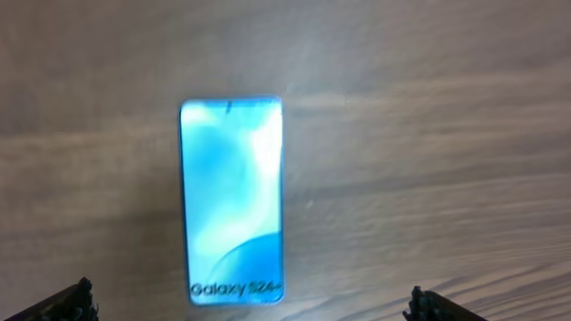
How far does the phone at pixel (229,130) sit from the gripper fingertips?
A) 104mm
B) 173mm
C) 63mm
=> B)
